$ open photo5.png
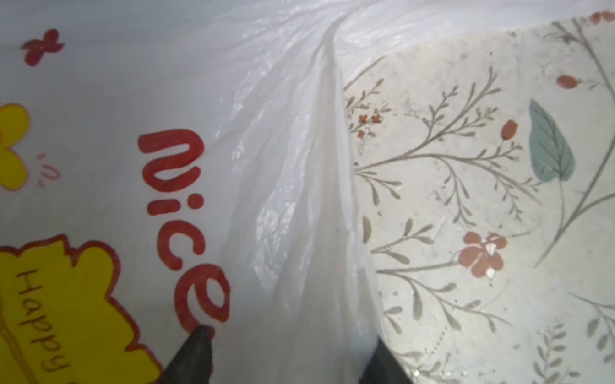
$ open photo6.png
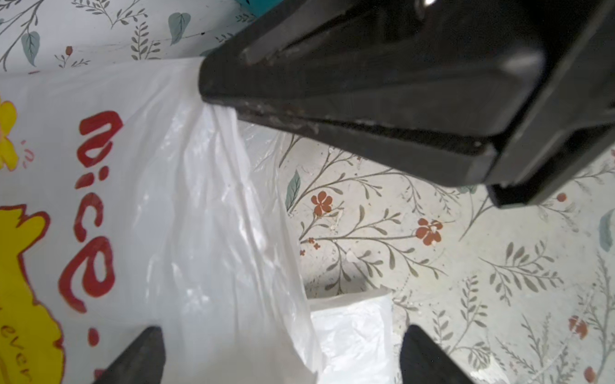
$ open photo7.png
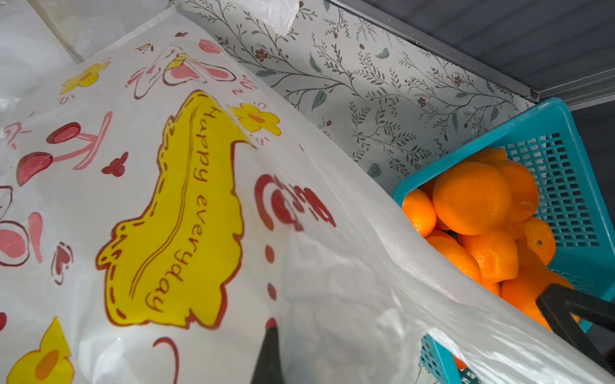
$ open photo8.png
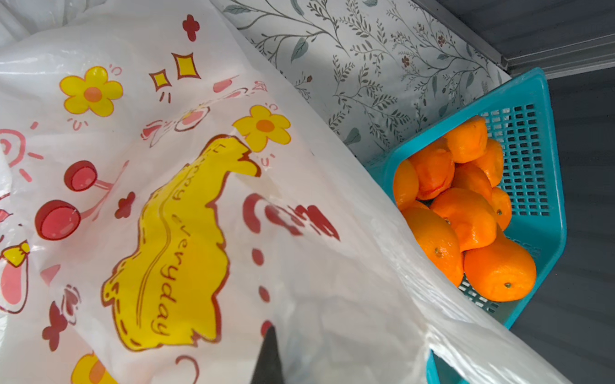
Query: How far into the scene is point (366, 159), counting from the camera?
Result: 0.401 m.
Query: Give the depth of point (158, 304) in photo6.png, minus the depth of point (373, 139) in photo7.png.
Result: -0.333 m.
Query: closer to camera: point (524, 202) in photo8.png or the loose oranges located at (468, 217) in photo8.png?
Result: The loose oranges located at (468, 217) in photo8.png.
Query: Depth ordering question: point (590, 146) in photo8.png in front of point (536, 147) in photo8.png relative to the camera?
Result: Nope.
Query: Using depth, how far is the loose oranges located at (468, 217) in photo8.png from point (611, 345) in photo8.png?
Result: 0.336 m.
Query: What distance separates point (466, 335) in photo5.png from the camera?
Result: 0.136 m.
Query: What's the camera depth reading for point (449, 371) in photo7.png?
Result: 0.334 m.
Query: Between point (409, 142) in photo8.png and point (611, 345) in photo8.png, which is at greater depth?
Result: Point (611, 345) in photo8.png.
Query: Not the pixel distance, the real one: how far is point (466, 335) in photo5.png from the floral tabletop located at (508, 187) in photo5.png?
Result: 0.059 m.
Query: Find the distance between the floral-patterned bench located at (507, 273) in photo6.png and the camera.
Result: 0.224 m.
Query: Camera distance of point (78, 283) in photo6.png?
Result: 0.102 m.
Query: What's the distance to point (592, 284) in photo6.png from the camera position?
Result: 0.230 m.
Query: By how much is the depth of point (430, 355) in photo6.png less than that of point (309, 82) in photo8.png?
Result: 0.252 m.
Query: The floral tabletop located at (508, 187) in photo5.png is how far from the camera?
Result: 0.136 m.
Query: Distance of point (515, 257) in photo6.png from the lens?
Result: 0.228 m.
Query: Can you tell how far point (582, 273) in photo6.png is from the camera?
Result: 0.231 m.
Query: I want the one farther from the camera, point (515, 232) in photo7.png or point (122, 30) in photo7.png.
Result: Point (515, 232) in photo7.png.
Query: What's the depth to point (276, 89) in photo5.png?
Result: 0.129 m.
